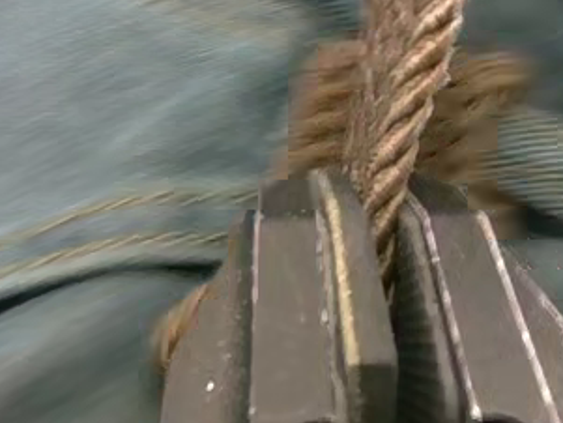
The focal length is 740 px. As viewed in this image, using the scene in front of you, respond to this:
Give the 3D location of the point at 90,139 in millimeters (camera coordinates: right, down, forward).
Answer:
(-32, -12, 125)

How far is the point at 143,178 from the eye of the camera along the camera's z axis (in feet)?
0.40

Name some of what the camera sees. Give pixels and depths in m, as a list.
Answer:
- braided belt [423, 12]: 0.075 m

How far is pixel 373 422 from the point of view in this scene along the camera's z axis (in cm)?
6.2

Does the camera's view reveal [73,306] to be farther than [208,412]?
Yes

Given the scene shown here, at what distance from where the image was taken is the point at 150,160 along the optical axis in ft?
0.41

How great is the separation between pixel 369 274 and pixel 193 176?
6.1cm

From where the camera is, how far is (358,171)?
82mm

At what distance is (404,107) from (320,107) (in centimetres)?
3.5

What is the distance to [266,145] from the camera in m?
0.13

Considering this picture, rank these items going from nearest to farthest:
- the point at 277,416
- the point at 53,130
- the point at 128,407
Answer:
the point at 277,416, the point at 128,407, the point at 53,130

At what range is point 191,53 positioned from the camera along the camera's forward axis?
0.13 metres

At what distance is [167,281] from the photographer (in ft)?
0.37

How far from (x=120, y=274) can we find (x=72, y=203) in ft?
0.05

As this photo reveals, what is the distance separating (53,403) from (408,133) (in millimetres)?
62

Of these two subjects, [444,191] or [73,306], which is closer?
[444,191]

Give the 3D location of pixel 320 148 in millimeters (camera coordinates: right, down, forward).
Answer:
(6, -9, 109)

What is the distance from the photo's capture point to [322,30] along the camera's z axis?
0.448 feet
